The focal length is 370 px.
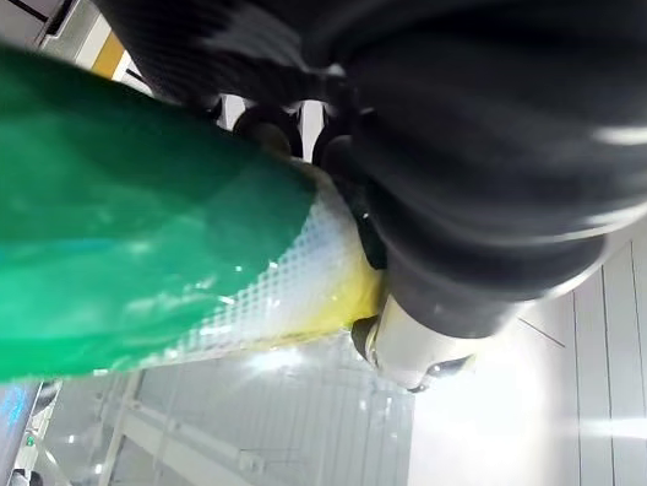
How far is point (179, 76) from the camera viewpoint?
0.085m

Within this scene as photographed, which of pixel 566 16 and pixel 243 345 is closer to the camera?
pixel 566 16

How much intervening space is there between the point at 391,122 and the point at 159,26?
0.049m

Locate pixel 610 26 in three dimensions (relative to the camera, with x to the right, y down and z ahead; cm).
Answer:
(3.0, -2.2, 3.8)

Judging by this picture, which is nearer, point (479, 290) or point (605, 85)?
point (605, 85)

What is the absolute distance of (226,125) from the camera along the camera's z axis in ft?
0.364

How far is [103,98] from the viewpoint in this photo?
51mm

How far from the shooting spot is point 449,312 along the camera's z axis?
80mm

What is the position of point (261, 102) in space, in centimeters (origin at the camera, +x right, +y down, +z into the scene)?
(-1.5, -3.5, 9.2)

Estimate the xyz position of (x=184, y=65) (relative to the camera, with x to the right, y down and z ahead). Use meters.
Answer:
(-0.030, -0.038, 0.081)

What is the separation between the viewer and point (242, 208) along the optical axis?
0.062 meters

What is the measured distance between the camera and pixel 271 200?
0.067m

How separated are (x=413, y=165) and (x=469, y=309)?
0.037 metres

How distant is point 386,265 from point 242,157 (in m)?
0.045

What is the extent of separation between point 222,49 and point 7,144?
0.046 metres

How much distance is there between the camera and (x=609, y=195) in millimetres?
52

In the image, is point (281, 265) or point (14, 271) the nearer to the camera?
point (14, 271)

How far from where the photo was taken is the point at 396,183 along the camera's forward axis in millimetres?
61

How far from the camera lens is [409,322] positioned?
0.292 ft

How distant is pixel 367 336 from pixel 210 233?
0.065m

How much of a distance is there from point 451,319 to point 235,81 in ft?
0.239
